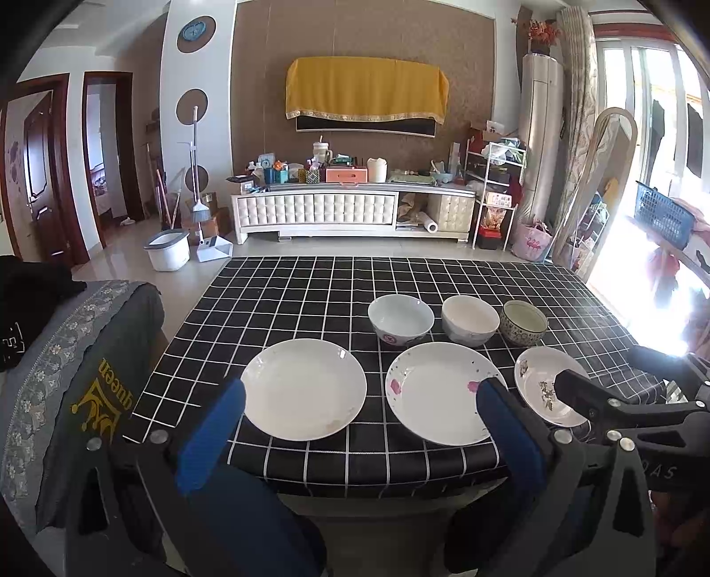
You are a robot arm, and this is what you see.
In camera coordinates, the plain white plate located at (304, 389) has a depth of 38.8 cm.
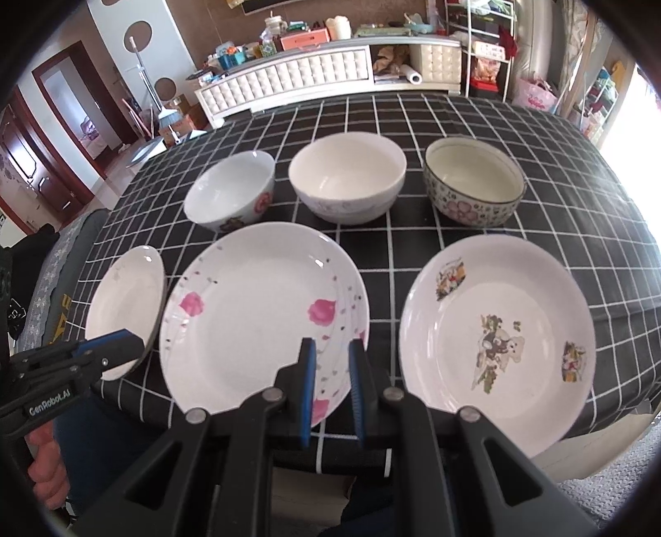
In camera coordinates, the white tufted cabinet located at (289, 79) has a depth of 120.2 cm.
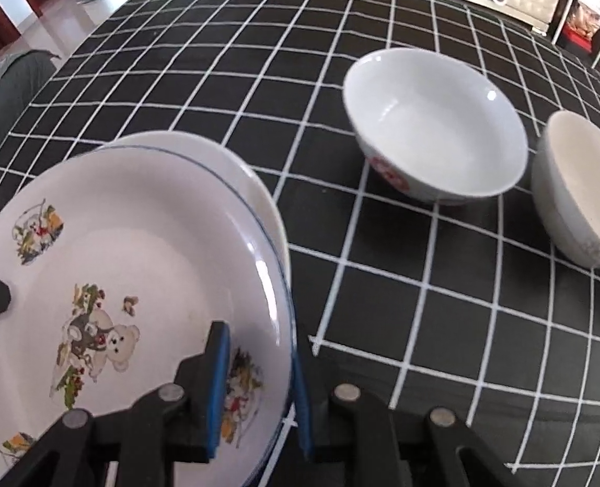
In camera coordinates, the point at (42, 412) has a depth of 10.9 cm.
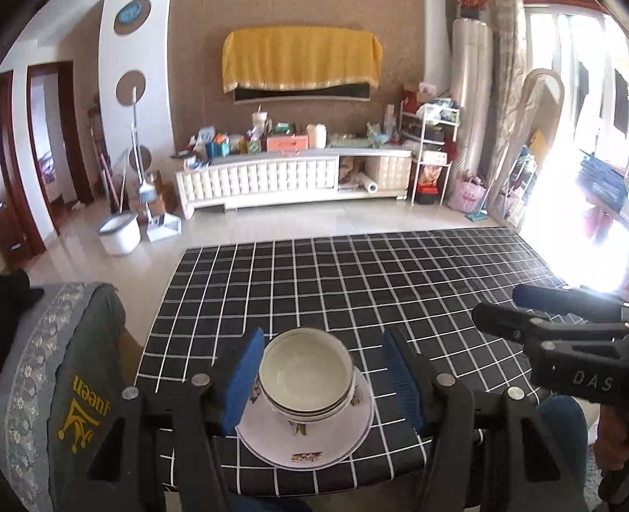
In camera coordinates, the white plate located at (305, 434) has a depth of 27.6 cm.
